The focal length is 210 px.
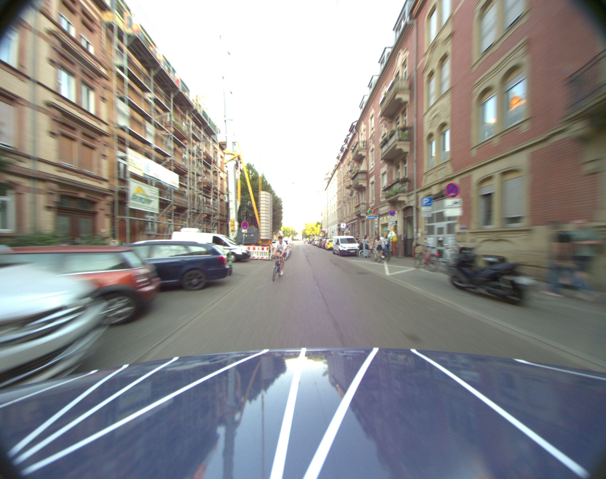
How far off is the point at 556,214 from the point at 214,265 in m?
10.2

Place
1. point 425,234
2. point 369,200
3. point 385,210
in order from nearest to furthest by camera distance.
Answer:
point 425,234 < point 385,210 < point 369,200

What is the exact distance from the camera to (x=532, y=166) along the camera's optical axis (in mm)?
6860

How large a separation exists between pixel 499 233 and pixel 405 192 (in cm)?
759

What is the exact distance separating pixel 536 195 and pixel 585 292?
367 centimetres

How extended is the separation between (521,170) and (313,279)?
26.8 ft

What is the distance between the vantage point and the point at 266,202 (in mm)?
18284

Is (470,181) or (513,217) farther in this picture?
(470,181)

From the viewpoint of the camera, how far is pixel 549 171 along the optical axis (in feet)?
21.0

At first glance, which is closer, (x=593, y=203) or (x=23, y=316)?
(x=23, y=316)

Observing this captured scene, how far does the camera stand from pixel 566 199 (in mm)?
5893

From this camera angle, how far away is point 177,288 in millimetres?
6160

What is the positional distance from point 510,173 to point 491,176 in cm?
76

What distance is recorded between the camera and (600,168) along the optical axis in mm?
5203

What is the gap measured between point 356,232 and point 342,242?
32.7 feet

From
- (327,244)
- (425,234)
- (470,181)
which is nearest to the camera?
(470,181)

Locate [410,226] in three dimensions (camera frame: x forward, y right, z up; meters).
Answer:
(15.97, 8.01, 1.13)

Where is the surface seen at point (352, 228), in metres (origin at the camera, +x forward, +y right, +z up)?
(30.57, 6.88, 1.86)

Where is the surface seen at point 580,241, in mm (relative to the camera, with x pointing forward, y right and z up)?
(4691, 6096, 0)

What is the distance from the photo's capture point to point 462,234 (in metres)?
9.86

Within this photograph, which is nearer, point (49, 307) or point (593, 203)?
point (49, 307)

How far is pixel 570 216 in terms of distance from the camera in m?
5.81

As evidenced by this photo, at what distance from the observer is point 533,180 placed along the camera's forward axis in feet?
22.5
